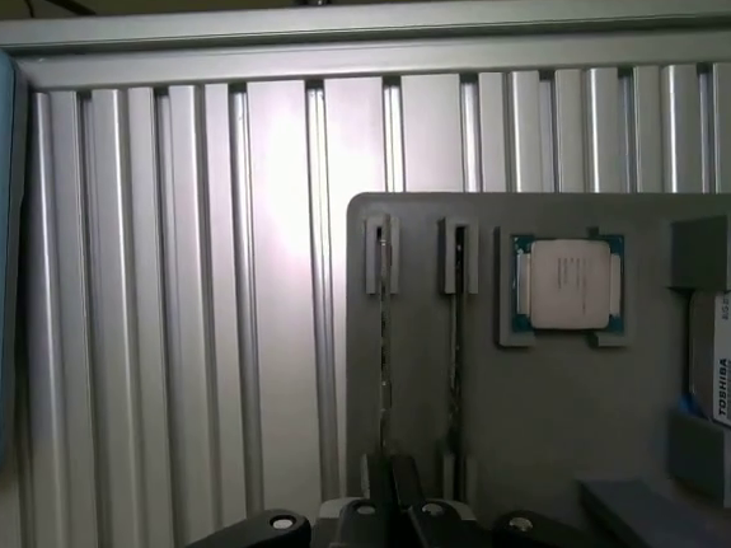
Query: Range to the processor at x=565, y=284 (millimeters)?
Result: It's about 238 mm away.
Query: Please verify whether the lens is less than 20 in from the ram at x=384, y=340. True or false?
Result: True.
